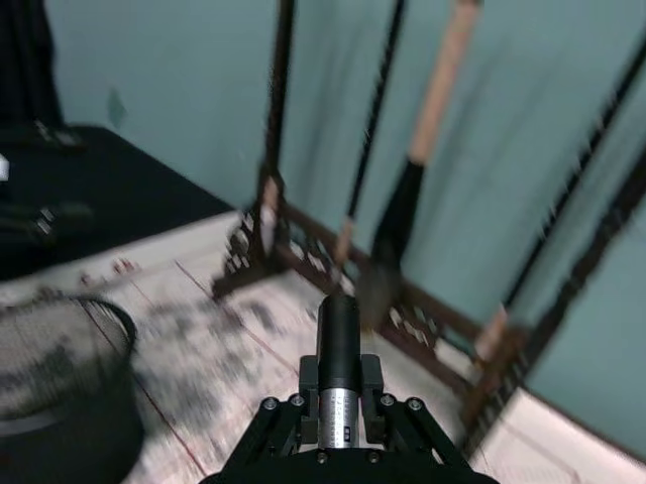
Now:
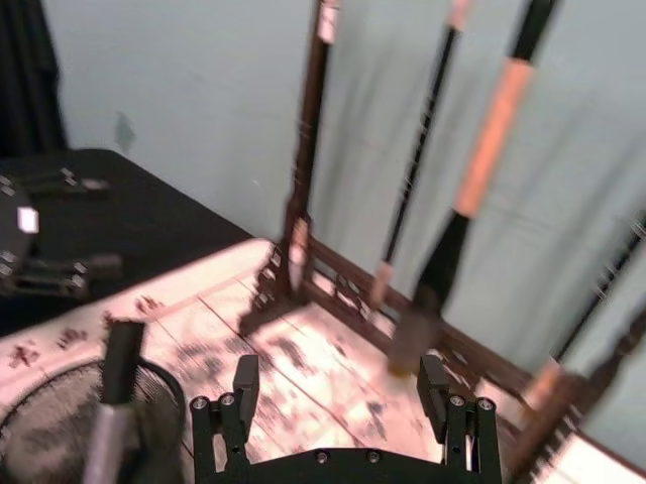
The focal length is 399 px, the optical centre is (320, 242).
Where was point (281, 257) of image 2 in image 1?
[254, 221]
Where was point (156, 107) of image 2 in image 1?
[146, 81]
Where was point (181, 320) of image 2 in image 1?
[156, 282]
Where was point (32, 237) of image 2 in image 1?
[2, 185]
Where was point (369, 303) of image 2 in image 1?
[335, 261]
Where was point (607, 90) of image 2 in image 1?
[572, 51]
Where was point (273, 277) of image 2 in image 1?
[246, 241]
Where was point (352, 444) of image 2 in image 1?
hidden
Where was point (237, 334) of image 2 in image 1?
[210, 296]
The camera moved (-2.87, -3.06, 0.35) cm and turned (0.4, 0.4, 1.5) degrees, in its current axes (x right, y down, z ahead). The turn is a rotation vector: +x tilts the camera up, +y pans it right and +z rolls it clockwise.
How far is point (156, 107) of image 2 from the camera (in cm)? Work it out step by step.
Same point in image 1: (146, 81)
Lens distortion: small
With the camera's turn undone = (146, 81) rotated by (-0.4, -0.4, -1.5) degrees = (139, 88)
Disparity in y = 88 - 107 = -19 px
Pixels from centre = 88 - 242 = -154 px
Depth = (focal length · move down - pixels from centre · move ahead) / disparity = (399 · (-3.06) - (-154) · 0.35) / (-19) = (-1220.94 - (-53.9)) / (-19) = -1167.04 / (-19) = 61.4 cm
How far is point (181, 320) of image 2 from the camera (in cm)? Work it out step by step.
Same point in image 1: (156, 282)
Lens distortion: small
With the camera's turn undone = (156, 282) rotated by (-0.4, -0.4, -1.5) degrees = (154, 289)
Disparity in y = 289 - 320 = -31 px
Pixels from centre = 289 - 242 = 47 px
Depth = (focal length · move down - pixels from centre · move ahead) / disparity = (399 · (-3.06) - 47 · 0.35) / (-31) = (-1220.94 - 16.45) / (-31) = -1237.39 / (-31) = 39.9 cm
